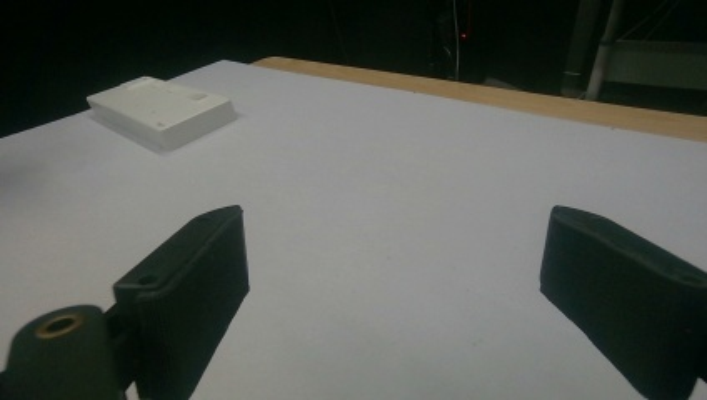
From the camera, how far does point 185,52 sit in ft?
2.51

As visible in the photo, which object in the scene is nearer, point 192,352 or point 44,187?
point 192,352

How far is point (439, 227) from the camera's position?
24.2cm

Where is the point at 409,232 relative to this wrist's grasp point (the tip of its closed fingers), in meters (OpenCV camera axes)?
(0.029, 0.015, 0.129)

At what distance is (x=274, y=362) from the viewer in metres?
0.17

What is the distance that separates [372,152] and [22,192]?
32.7cm

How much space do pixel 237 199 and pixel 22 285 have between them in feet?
0.48

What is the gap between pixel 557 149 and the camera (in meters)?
0.31

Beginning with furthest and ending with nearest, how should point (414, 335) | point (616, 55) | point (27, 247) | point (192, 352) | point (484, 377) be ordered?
point (616, 55) > point (27, 247) > point (414, 335) > point (484, 377) > point (192, 352)

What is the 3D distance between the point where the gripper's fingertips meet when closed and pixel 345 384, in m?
0.09

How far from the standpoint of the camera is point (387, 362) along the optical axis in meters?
0.17

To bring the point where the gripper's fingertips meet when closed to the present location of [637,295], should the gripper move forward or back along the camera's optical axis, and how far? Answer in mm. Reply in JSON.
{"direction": "back", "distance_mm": 44}

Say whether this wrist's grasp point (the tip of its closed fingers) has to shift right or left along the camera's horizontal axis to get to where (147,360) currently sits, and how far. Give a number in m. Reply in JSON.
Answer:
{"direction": "left", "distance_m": 0.044}

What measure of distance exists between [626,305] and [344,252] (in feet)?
0.56

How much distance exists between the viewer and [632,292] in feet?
0.23

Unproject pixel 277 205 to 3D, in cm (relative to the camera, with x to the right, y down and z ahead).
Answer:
(-5.8, 0.5, 28.0)

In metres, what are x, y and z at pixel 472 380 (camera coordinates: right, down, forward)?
(0.053, 0.080, 0.159)

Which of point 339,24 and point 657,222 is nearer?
point 657,222

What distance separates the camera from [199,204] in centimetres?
29.1

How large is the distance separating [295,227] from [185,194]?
0.11 m

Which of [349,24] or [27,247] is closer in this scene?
[27,247]

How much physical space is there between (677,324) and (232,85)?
557 millimetres

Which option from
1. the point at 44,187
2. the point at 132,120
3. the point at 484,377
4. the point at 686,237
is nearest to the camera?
the point at 484,377

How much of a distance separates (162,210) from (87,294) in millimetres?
84

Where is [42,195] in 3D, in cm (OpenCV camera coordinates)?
(-28.2, -0.4, 32.7)

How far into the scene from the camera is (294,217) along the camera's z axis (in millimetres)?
265

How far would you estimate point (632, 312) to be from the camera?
70 mm
